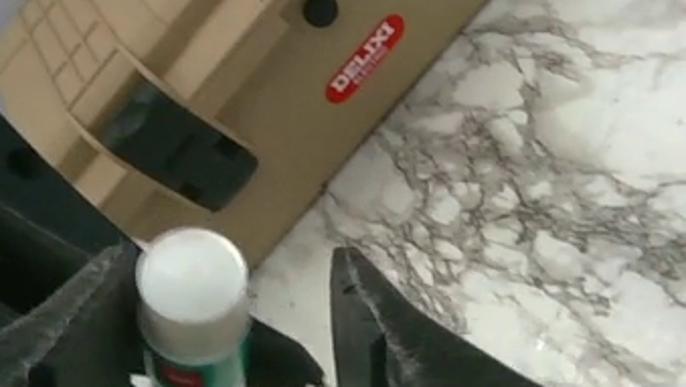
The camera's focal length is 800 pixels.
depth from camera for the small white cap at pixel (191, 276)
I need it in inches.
5.2in
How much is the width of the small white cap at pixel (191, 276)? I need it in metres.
0.017m
